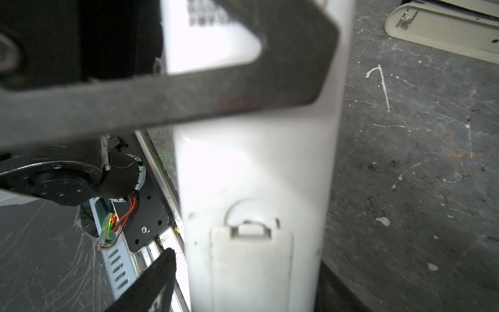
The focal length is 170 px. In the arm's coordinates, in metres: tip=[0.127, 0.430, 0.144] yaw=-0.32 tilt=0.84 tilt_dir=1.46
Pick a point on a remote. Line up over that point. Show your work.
Remote: at (256, 161)
Where the gripper would land: (236, 256)
Gap right in the image: about 0.020 m
Gap up in the image: about 0.030 m
Image right, in the arm's axes = (cos(yaw), sin(yaw)) = (cos(-0.32), sin(-0.32)) = (0.949, -0.315)
Image up, in the arm's axes = (-sin(yaw), cos(yaw)) = (0.315, 0.949)
Move = gap right * image right + gap up * image up = 0.020 * (0.949, -0.315) + 0.030 * (0.315, 0.949) = (0.028, 0.022) m
New position = tip + move = (0.127, 0.430) + (0.028, 0.022) = (0.155, 0.452) m
Length of the move = sqrt(0.028^2 + 0.022^2) = 0.036 m
Lined up already (within 0.02 m)? 0.036 >= 0.02, so no
